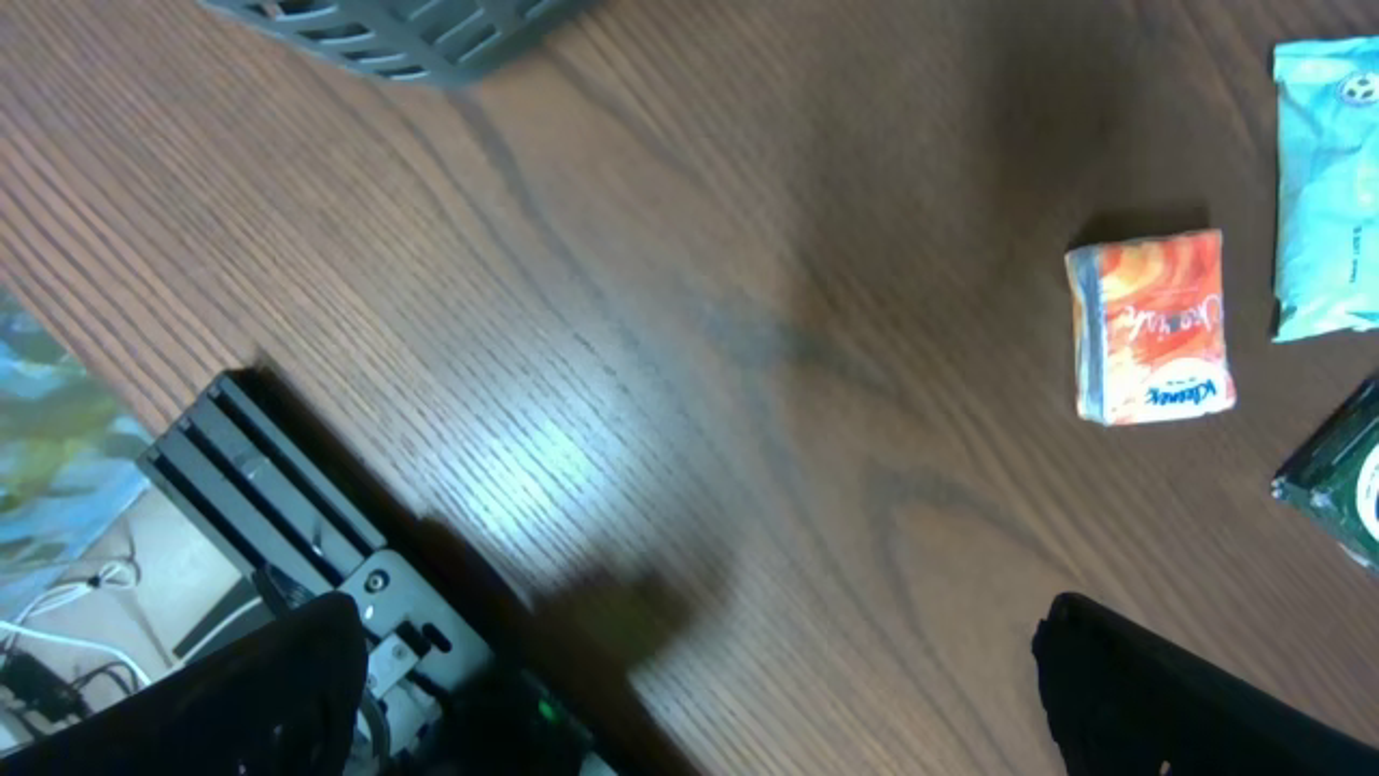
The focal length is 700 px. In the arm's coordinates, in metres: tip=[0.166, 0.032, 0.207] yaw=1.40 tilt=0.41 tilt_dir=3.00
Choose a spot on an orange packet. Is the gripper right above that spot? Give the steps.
Orange packet: at (1147, 281)
Where the gripper would land: (699, 439)
Offset right in the image ≈ 0.174 m
Offset up in the image ≈ 0.069 m
Image right, in the arm's axes = (cos(yaw), sin(yaw)) = (cos(1.40), sin(1.40)) = (0.170, 0.985)
Image up, in the arm's axes = (-sin(yaw), cos(yaw)) = (-0.985, 0.170)
Move = offset right × image right + offset up × image up = 0.174 × (0.170, 0.985) + 0.069 × (-0.985, 0.170) = (-0.038, 0.183) m
Goal = tip + move = (0.166, 0.032) + (-0.038, 0.183) = (0.128, 0.215) m
Distance to move = √((-0.038)² + 0.183²) = 0.187 m
Lined up (within 0.02 m)? 0.187 ≥ 0.02, so no
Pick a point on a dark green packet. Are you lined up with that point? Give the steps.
Dark green packet: at (1328, 475)
Where the gripper would land: (699, 439)
Offset right in the image ≈ 0.261 m
Offset up in the image ≈ -0.009 m
Image right, in the arm's axes = (cos(yaw), sin(yaw)) = (cos(1.40), sin(1.40)) = (0.170, 0.985)
Image up, in the arm's axes = (-sin(yaw), cos(yaw)) = (-0.985, 0.170)
Move = offset right × image right + offset up × image up = 0.261 × (0.170, 0.985) + (-0.009) × (-0.985, 0.170) = (0.053, 0.256) m
Goal = tip + move = (0.166, 0.032) + (0.053, 0.256) = (0.219, 0.288) m
Distance to move = √(0.053² + 0.256²) = 0.261 m
Lined up (within 0.02 m)? 0.261 ≥ 0.02, so no
